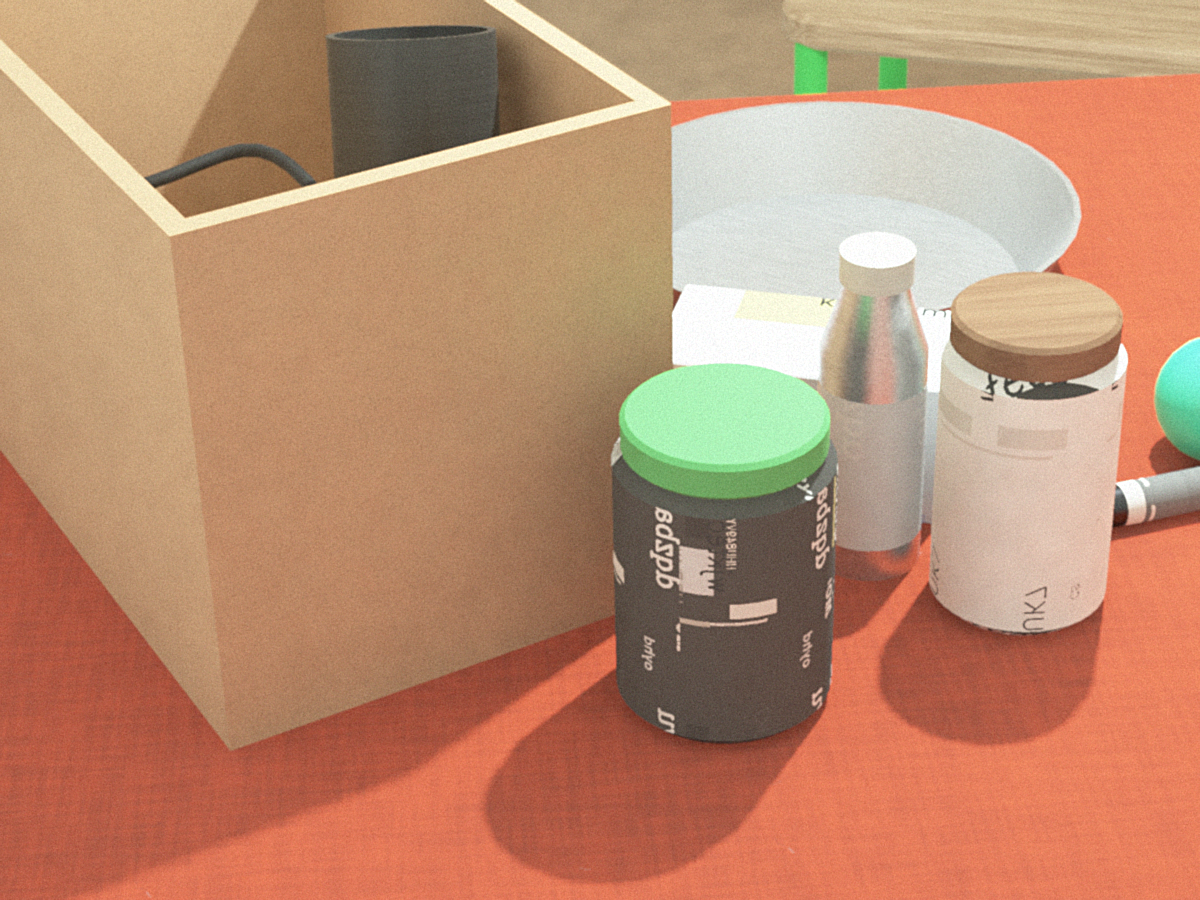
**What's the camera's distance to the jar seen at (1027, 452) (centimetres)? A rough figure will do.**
That's 102 cm.

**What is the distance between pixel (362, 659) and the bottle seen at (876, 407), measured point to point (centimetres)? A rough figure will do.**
Roughly 23 cm in a straight line.

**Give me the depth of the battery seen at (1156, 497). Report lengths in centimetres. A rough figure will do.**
113 cm, roughly.

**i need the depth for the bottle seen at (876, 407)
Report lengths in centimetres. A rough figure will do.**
Looks like 106 cm.

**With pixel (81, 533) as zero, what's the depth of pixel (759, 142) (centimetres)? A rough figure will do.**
Around 28 cm, I think.

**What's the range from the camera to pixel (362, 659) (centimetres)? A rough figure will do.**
Its depth is about 103 cm.

